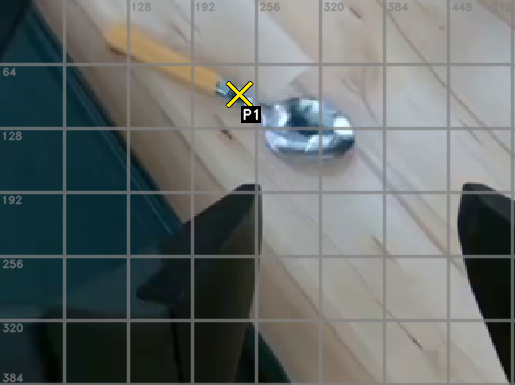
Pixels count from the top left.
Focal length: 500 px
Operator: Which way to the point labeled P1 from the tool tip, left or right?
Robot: Compared with the jaws, the point labeled P1 is off to the left.
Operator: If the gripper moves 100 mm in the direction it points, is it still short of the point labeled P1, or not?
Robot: Yes
